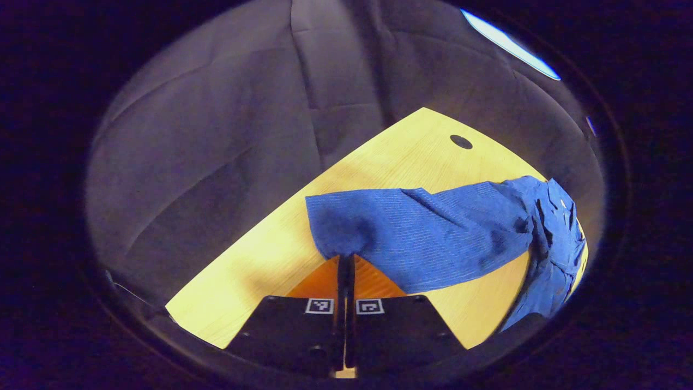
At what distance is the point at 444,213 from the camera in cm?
17.3

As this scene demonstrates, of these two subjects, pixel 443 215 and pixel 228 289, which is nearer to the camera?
pixel 228 289

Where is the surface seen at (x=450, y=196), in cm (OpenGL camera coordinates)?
(13.0, -0.1, -19.0)

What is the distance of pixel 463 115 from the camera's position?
12.50 inches

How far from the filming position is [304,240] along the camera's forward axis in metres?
0.16

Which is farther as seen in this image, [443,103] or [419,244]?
[443,103]

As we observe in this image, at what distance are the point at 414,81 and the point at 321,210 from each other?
42.3cm

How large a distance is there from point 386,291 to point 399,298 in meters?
0.01

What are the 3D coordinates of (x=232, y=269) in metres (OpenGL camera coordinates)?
(-0.119, -0.087, -0.137)

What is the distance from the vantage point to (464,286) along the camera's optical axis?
0.391 feet

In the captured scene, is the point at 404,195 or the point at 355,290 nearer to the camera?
the point at 355,290

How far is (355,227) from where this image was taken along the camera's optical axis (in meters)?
0.17

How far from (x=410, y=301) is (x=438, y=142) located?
291mm

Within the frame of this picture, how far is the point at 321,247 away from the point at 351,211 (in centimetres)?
5.3

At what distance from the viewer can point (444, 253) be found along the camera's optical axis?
146mm

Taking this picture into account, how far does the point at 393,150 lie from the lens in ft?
0.81

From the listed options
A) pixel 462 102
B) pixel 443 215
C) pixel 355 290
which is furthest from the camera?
pixel 462 102

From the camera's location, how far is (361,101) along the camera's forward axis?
1.500ft

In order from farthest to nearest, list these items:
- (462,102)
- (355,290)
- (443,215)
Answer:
(462,102), (443,215), (355,290)

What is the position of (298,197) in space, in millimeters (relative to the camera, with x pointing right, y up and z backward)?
(-56, -3, -198)

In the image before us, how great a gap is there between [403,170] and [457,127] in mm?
245

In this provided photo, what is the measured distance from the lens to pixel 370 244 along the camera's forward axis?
159 mm

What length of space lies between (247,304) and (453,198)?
0.871 feet
